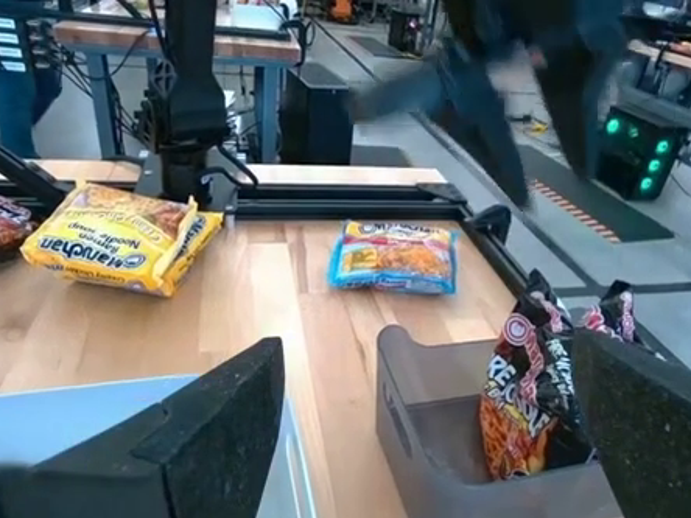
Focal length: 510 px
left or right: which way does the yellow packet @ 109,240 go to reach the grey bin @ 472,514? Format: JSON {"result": "right"}
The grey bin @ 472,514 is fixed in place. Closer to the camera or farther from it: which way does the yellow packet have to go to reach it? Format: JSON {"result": "closer"}
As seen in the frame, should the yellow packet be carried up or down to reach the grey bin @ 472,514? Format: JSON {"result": "down"}
